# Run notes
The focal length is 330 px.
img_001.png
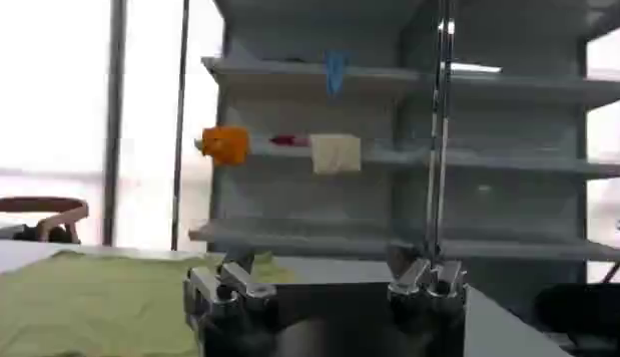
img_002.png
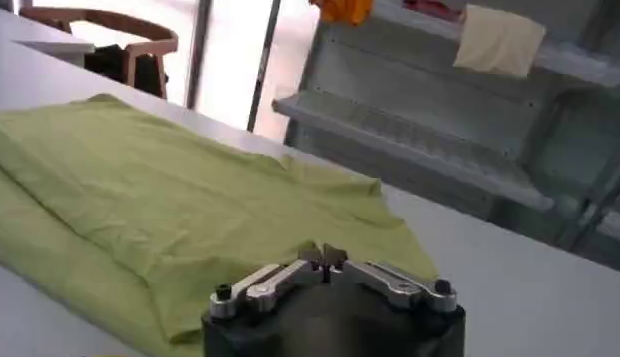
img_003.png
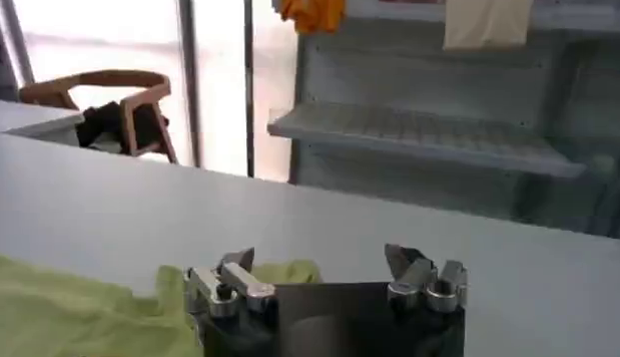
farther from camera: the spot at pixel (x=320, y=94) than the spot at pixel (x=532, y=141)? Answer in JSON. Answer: {"value": true}
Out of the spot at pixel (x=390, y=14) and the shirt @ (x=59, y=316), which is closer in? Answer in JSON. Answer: {"value": "shirt @ (x=59, y=316)"}
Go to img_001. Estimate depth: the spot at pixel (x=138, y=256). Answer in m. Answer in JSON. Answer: {"value_m": 0.71}
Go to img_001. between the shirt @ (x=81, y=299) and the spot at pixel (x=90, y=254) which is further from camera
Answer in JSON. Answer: {"value": "spot at pixel (x=90, y=254)"}
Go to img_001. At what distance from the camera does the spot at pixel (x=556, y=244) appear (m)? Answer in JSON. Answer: {"value_m": 1.45}
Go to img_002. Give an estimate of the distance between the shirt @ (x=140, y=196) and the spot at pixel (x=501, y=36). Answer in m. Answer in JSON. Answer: {"value_m": 0.95}
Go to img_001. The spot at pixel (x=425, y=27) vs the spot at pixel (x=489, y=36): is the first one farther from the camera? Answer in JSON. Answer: {"value": false}
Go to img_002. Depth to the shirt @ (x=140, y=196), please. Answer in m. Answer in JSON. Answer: {"value_m": 0.32}
